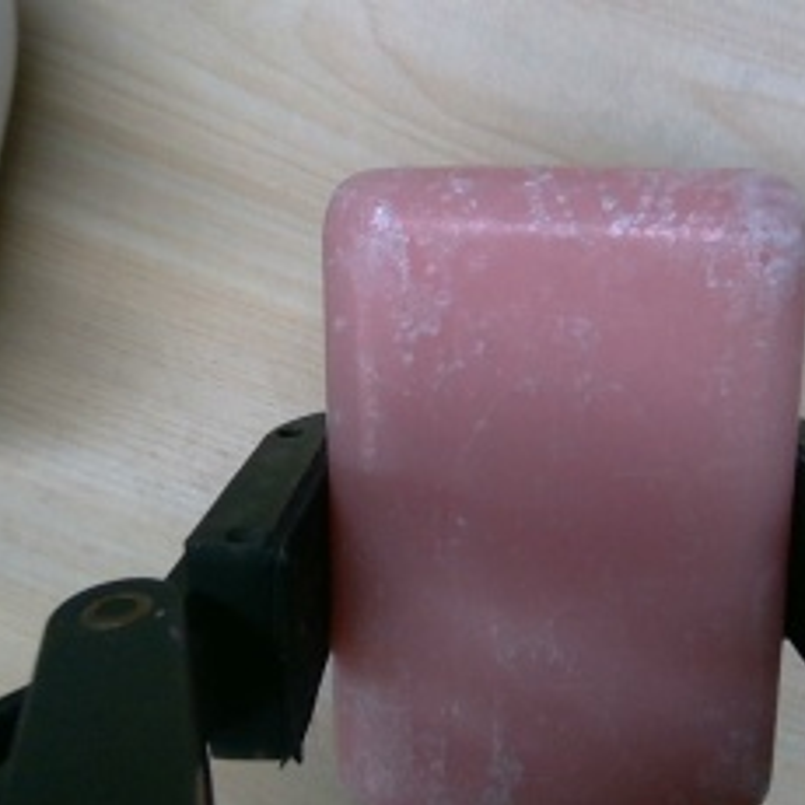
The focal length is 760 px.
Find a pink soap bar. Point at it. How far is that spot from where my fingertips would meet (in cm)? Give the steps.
Where the fingertips would meet: pixel (542, 463), depth ≈ 11.2 cm
Pink soap bar: pixel (568, 306), depth ≈ 7.6 cm
Forward = object depth - fingertip depth = 7.6 - 11.2 = -3.6 cm
Right of the fingertips ≈ 0.0 cm
Down from the fingertips ≈ -1.8 cm
Distance = √(forward² + right² + down²) = √((-3.6)² + 0.0² + (-1.8)²) = 4.0 cm
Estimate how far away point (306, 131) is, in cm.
16.0
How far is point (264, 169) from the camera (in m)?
0.162
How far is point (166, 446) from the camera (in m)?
0.172
